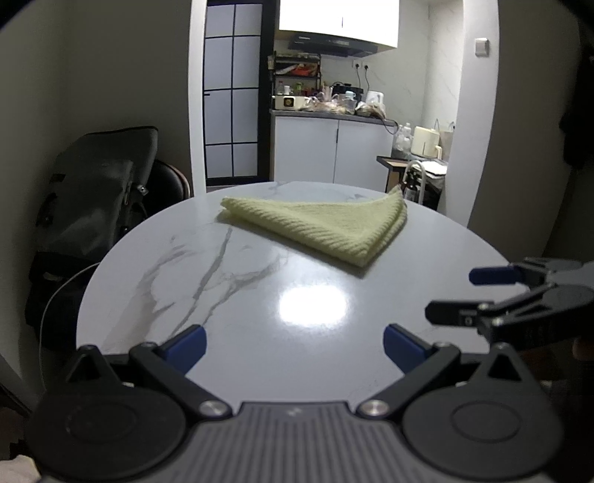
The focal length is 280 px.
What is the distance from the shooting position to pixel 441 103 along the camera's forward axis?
1.976 m

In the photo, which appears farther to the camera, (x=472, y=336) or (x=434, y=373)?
(x=472, y=336)

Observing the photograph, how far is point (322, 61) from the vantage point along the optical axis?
1.958 meters

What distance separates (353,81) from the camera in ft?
6.818

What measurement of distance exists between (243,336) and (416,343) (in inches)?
5.45

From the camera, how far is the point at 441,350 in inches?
3.38

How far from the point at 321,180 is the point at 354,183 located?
289mm

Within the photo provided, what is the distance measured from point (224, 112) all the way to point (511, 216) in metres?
2.373

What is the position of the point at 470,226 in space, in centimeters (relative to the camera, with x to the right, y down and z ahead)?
(81.5, -16.1, 107.4)

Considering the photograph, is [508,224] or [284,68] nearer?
[508,224]

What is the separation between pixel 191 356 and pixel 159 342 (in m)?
0.096

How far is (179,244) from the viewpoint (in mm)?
319

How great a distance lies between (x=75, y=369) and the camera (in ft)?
0.216

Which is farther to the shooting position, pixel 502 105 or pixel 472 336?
pixel 502 105

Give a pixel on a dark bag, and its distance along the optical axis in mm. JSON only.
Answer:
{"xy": [100, 193], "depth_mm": 545}

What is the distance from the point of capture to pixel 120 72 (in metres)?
0.562

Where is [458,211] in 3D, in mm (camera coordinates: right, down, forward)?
(780, -234, 1121)

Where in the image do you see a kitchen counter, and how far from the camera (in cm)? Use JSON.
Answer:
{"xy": [330, 115], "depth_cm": 182.9}

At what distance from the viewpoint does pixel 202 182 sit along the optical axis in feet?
3.282
